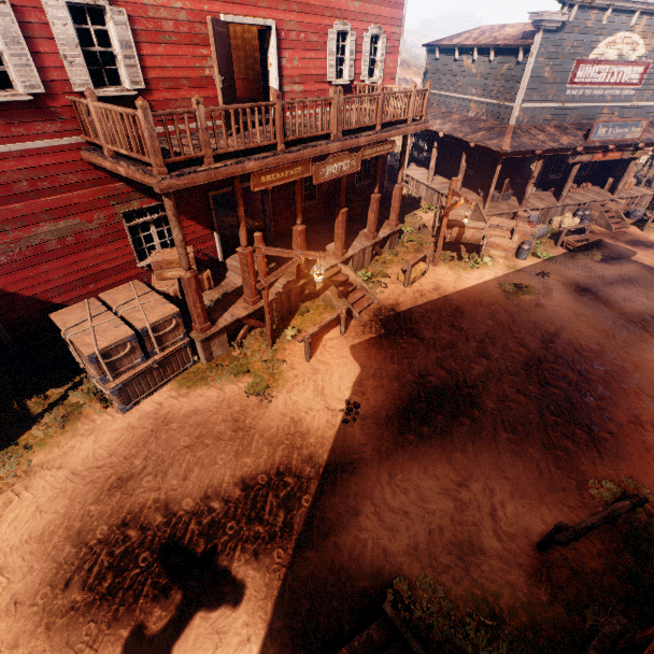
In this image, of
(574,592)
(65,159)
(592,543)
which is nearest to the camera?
(574,592)

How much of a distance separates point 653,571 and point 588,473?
5.67 ft

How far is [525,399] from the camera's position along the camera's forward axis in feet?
28.0

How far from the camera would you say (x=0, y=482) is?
6749mm

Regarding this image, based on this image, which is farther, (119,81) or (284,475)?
(119,81)

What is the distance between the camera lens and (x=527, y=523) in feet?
20.5

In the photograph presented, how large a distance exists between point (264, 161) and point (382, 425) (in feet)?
21.0

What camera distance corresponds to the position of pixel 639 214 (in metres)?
18.0

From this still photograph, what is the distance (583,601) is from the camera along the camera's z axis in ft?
17.6

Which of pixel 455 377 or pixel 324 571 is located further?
pixel 455 377

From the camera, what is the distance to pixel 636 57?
15731 mm

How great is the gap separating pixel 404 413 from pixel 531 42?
16229 millimetres

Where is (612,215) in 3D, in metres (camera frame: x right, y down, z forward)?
(14.78, -5.76, 17.47)

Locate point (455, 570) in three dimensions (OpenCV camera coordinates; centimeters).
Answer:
(213, 403, 568)

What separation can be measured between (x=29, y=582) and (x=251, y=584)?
137 inches

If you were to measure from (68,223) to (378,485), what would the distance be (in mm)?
8944

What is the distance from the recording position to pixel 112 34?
721 centimetres

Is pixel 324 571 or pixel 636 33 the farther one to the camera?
pixel 636 33

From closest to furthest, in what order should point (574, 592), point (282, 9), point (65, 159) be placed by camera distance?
point (574, 592)
point (65, 159)
point (282, 9)

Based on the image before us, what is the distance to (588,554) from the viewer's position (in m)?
5.87

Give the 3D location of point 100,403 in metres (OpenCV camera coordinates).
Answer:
(-5.19, 1.76, 8.02)

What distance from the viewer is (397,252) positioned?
1459 centimetres

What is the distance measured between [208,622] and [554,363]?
9875mm
